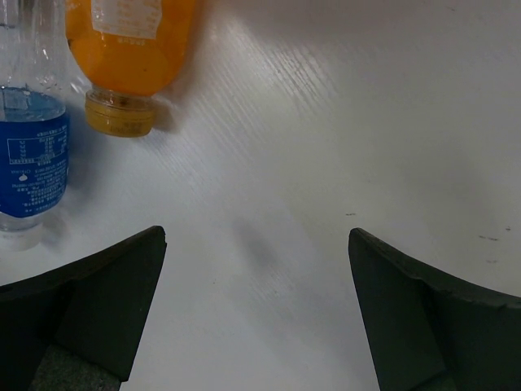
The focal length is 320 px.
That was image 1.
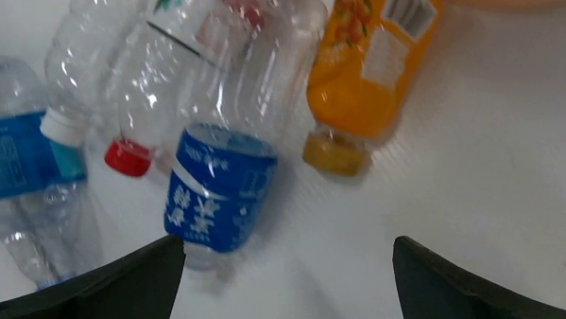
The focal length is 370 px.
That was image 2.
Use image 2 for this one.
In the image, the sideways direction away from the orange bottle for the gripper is left.
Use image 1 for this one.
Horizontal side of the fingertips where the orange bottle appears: left
